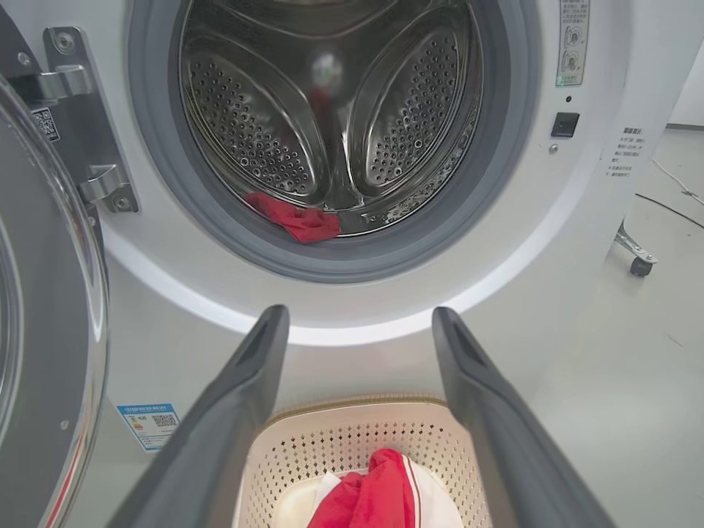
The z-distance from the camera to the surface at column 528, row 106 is 29 cm.
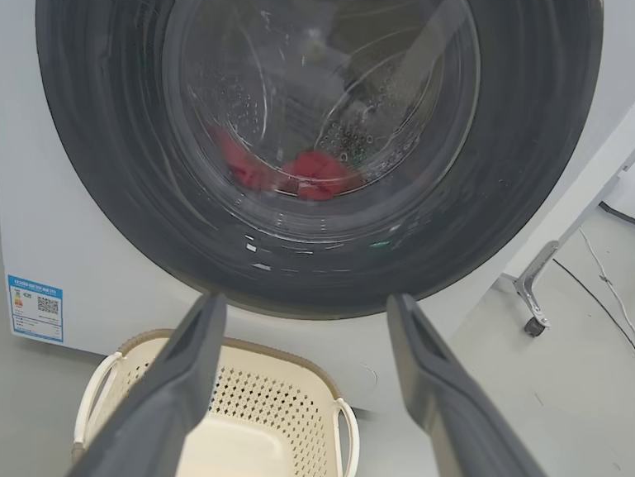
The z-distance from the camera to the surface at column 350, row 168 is 49 cm.
